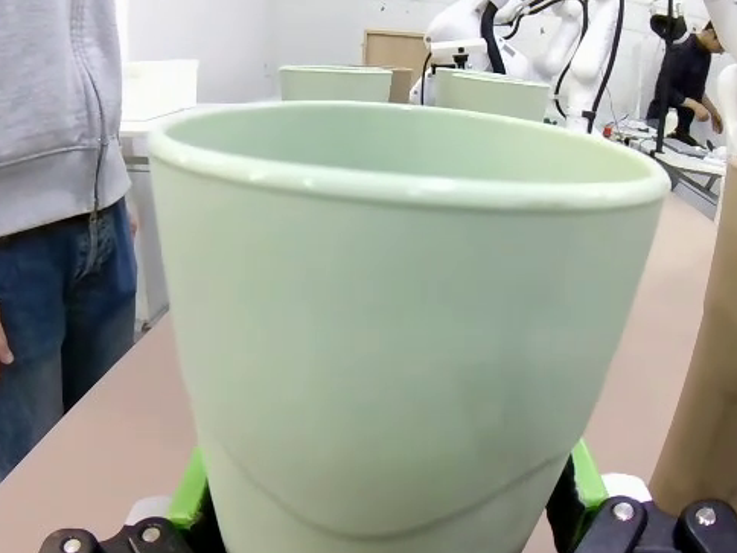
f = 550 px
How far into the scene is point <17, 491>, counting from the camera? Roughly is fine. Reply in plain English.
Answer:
Seen from the camera, point <17, 491> lies at a depth of 20 cm.
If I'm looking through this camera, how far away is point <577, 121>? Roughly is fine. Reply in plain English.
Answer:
From where the picture was taken, point <577, 121> is about 207 cm away.
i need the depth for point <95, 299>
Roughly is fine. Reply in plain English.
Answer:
The photo places point <95, 299> at a depth of 65 cm.
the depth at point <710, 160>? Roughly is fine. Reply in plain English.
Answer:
The camera sees point <710, 160> at a depth of 210 cm.
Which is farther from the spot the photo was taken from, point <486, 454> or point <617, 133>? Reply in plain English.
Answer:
Ranking point <486, 454> and point <617, 133> by depth, the farther comes out as point <617, 133>.
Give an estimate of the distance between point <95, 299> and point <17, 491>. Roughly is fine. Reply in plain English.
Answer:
The vector from point <95, 299> to point <17, 491> has a length of 50 cm.
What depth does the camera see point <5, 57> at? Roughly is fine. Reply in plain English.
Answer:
Along the camera's viewing axis, point <5, 57> is 42 cm out.
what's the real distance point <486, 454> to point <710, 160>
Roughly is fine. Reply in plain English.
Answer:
Point <710, 160> lies at a distance from point <486, 454> of about 258 cm.
